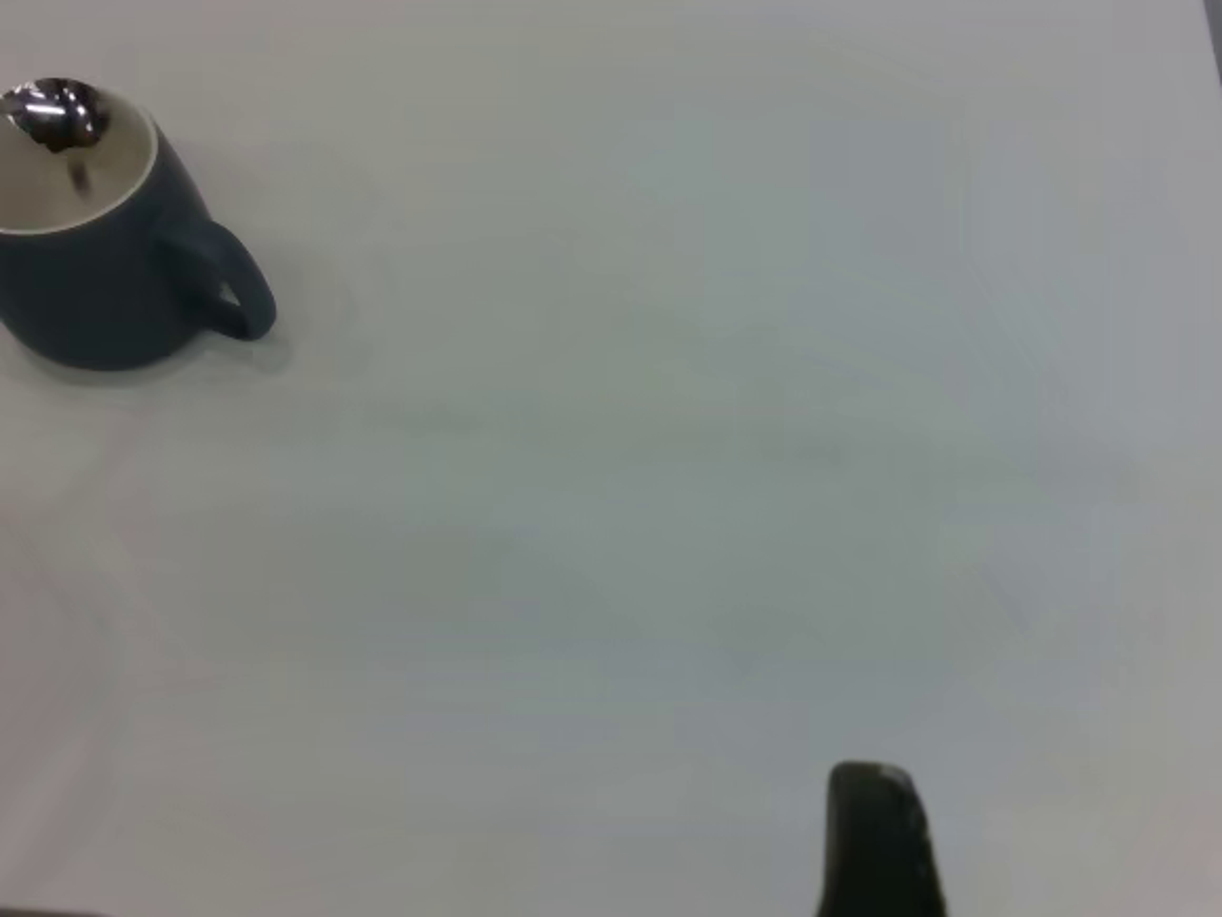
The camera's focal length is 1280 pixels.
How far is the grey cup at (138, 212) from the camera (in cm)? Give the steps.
Actual size ≈ 11.0 cm
Edge pixels: (138, 108), (138, 367)
Size in pixels = 367 - 108 = 259 px
Depth = focal length · actual size / size in pixels = 1280 · 11.0 / 259 = 54.4 cm
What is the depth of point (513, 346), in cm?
56.9
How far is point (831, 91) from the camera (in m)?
0.65
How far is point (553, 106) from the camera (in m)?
0.64
